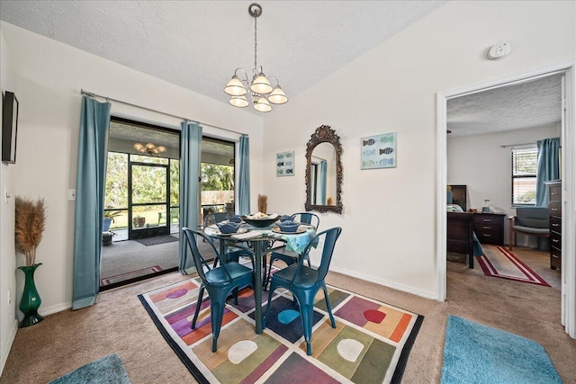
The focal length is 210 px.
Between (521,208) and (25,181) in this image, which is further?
(521,208)

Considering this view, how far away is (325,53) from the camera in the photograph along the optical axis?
2842mm

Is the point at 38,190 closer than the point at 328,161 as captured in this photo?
Yes

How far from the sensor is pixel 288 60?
115 inches

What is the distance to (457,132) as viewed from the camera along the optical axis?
502 cm

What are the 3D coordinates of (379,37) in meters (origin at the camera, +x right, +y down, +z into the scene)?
(1.12, -1.90, 2.64)

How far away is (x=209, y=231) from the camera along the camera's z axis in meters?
2.03

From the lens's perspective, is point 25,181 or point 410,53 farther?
point 410,53

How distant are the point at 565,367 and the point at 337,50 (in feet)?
11.6

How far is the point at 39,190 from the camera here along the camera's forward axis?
209 centimetres

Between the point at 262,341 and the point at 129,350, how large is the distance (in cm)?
100

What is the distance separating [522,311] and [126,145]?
6756 mm

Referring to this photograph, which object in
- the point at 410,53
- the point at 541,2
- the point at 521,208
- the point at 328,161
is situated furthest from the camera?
the point at 521,208

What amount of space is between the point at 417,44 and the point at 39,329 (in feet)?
15.5

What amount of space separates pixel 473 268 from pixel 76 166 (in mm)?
5358

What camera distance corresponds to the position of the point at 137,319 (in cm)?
201

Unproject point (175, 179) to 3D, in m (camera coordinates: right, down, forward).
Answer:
(-2.44, -0.27, 4.68)

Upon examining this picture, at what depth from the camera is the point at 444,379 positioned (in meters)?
1.36

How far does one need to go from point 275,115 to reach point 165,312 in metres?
3.43

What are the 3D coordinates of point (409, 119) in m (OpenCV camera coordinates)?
(1.44, -0.87, 2.56)

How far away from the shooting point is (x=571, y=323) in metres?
1.74

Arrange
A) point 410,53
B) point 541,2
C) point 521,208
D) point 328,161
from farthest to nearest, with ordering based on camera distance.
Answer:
point 521,208, point 328,161, point 410,53, point 541,2

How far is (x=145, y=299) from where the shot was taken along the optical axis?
93.2 inches
